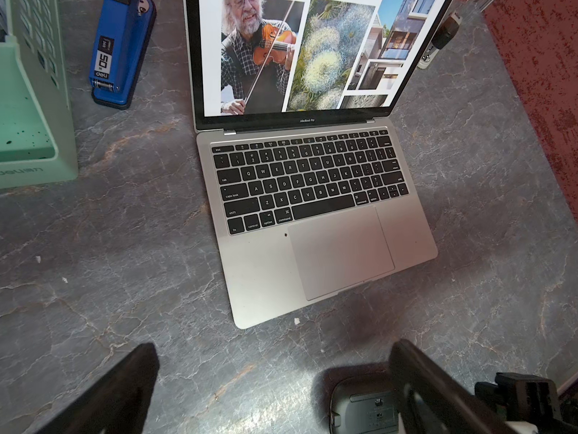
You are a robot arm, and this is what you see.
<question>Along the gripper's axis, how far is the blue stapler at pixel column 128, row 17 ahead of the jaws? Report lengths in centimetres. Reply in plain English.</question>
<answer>The axial distance from the jaws to the blue stapler at pixel column 128, row 17 is 25.7 cm.</answer>
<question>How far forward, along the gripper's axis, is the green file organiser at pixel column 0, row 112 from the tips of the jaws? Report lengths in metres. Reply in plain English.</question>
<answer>Only counting the approach direction, the green file organiser at pixel column 0, row 112 is forward of the fingertip plane by 0.176 m.</answer>
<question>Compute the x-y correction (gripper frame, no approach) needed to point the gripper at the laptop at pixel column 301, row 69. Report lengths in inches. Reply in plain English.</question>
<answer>The in-plane displacement from the gripper axis to the laptop at pixel column 301, row 69 amounts to 1.3 in to the right and 4.0 in up.</answer>
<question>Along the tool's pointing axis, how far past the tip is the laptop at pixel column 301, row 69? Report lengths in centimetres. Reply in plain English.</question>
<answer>To be level with the laptop at pixel column 301, row 69, the gripper must still advance 25.6 cm.</answer>
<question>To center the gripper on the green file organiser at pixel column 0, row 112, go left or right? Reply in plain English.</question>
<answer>Compared with the jaws, the green file organiser at pixel column 0, row 112 is off to the left.</answer>
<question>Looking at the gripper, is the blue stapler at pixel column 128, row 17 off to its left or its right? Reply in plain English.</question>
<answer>In the photo, the blue stapler at pixel column 128, row 17 is found to the left of the gripper.</answer>
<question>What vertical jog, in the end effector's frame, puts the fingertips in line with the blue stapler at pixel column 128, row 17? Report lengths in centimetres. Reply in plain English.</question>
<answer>The up/down move of the end effector in its own frame that lines it up with the blue stapler at pixel column 128, row 17 is 14.7 cm up.</answer>
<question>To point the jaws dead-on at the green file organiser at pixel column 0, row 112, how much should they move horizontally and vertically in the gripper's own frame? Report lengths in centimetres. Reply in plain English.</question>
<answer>The alignment correction needed for the green file organiser at pixel column 0, row 112 in the gripper's own frame is 24.9 cm to the left and 6.7 cm up.</answer>
